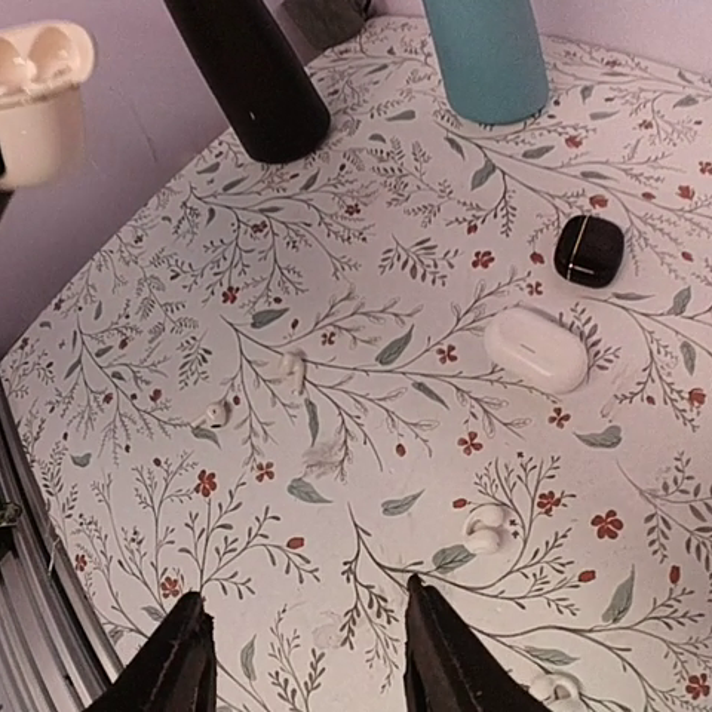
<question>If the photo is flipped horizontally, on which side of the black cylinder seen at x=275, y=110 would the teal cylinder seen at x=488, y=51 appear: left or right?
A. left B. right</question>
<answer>A. left</answer>
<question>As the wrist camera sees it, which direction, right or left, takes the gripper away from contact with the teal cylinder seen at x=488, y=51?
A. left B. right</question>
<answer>A. left</answer>
